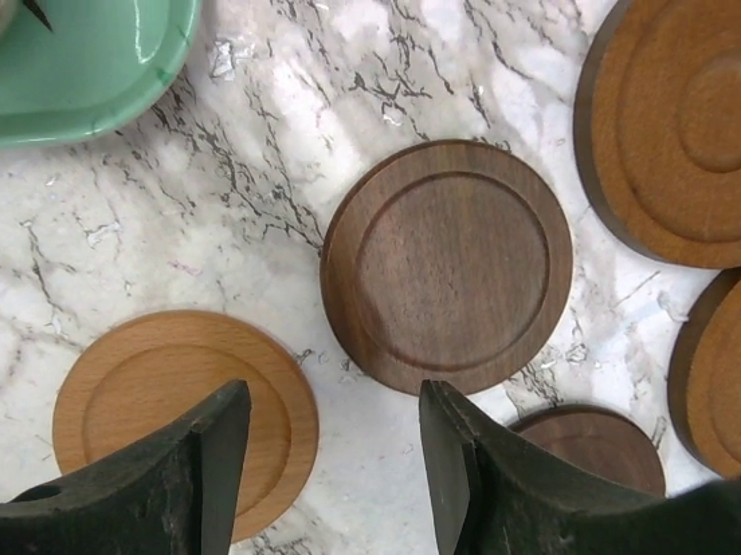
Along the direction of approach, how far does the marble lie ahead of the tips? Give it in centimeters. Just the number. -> 5.8
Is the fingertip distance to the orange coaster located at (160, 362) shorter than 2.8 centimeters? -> No
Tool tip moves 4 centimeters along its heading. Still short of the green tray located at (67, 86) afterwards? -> Yes
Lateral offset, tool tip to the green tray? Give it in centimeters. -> left 7.8
